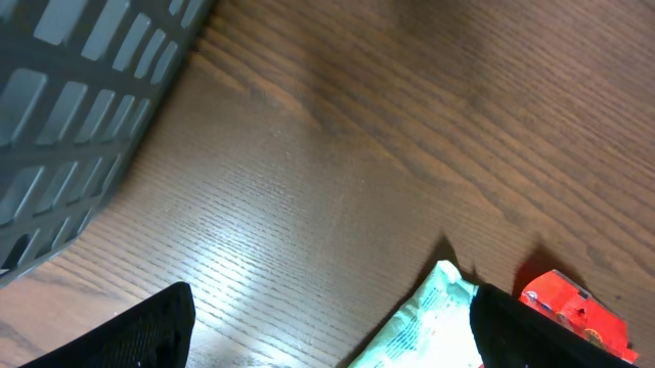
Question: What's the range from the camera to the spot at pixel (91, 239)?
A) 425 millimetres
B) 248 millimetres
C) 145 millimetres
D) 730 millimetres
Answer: B) 248 millimetres

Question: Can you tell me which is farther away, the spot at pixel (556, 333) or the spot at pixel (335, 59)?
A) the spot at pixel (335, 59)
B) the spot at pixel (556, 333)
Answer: A) the spot at pixel (335, 59)

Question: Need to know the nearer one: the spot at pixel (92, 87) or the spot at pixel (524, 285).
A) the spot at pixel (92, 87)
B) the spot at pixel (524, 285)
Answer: A) the spot at pixel (92, 87)

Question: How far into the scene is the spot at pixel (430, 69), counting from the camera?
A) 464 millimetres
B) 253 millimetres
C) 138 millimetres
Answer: B) 253 millimetres

